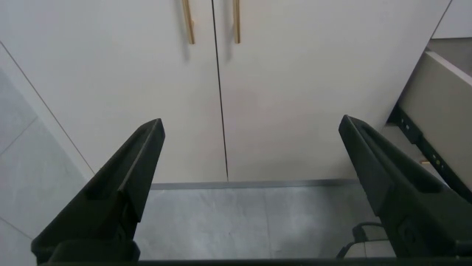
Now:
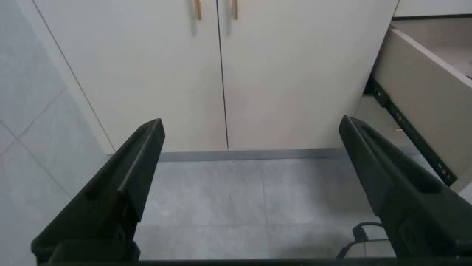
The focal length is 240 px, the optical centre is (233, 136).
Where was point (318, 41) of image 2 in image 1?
[337, 67]
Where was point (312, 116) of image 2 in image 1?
[325, 146]
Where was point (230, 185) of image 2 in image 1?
[230, 219]
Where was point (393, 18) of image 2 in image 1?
[430, 40]
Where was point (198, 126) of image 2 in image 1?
[194, 157]
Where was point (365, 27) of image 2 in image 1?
[395, 50]
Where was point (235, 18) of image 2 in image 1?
[237, 42]
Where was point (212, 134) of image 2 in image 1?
[210, 165]
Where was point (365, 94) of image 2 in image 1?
[389, 123]
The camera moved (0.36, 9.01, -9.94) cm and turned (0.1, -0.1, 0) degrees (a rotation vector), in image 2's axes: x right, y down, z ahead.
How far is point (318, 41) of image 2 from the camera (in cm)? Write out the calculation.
In image 1: (337, 67)
Lens distortion: small
With the camera's turn undone = (337, 67) rotated by (-0.1, 0.1, 0) degrees = (337, 67)
Parallax in y = 67 − 41 = 26 px
Pixels from centre = 67 − 136 = -69 px
Depth = (focal length × move down − pixels from centre × move ahead) ÷ parallax = (240 × 9.01 − (-69) × (-9.94)) ÷ 26 = (2162.4 − 685.86) ÷ 26 = 1476.54 ÷ 26 = 56.8 cm
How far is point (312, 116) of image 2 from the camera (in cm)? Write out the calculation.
In image 1: (325, 146)
Lens distortion: small
With the camera's turn undone = (325, 146) rotated by (-0.1, 0.1, 0) degrees = (325, 146)
Parallax in y = 146 − 116 = 30 px
Pixels from centre = 146 − 136 = 10 px
Depth = (focal length × move down − pixels from centre × move ahead) ÷ parallax = (240 × 9.01 − 10 × (-9.94)) ÷ 30 = (2162.4 − (-99.4)) ÷ 30 = 2261.8 ÷ 30 = 75.4 cm
